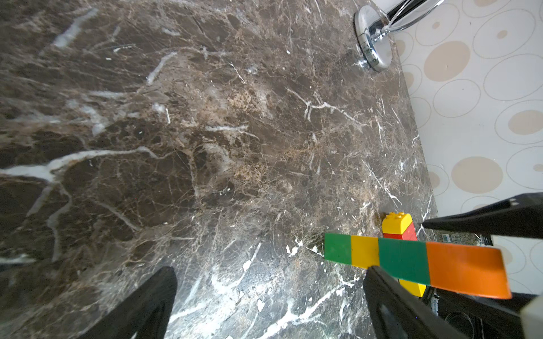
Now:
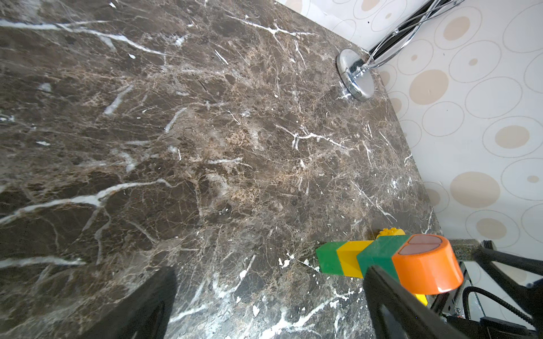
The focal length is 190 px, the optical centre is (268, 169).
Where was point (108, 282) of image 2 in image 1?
[72, 284]
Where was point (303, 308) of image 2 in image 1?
[310, 299]
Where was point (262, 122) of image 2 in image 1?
[271, 83]
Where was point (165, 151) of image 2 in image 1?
[148, 109]
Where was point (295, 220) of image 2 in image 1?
[305, 203]
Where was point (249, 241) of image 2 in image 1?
[254, 227]
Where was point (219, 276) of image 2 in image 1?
[220, 268]
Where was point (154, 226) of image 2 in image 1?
[135, 210]
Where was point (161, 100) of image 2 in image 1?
[140, 37]
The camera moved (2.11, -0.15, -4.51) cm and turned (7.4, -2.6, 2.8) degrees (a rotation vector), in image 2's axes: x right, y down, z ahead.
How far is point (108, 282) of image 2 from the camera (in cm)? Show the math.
Match in image 1: (72, 284)
Lens distortion: small, but non-square pixels can throw off triangulation
Depth by eye: about 15.4 cm
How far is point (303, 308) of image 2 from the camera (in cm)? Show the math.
Match in image 1: (310, 299)
Lens distortion: small, but non-square pixels can throw off triangulation
Depth by eye: about 24.5 cm
